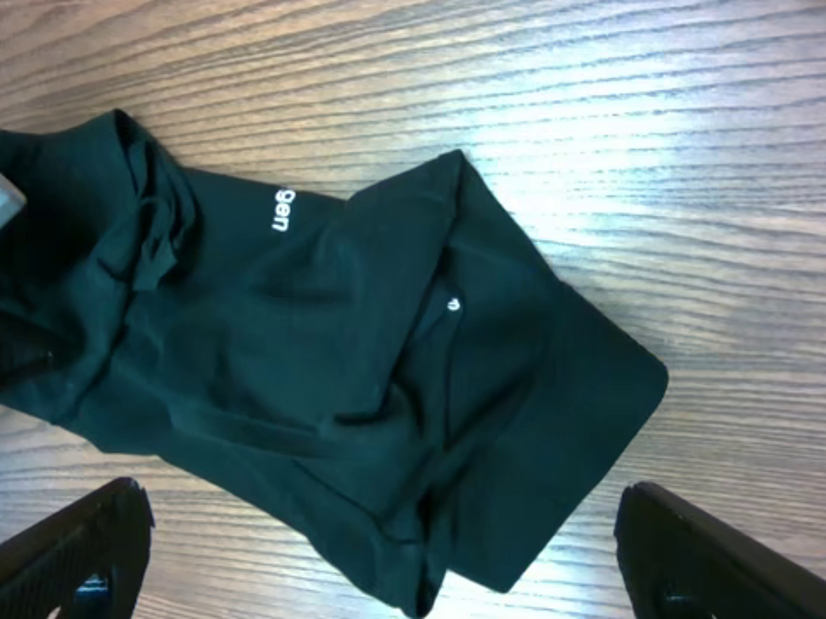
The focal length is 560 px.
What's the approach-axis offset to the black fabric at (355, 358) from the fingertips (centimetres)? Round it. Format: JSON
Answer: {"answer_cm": 18}
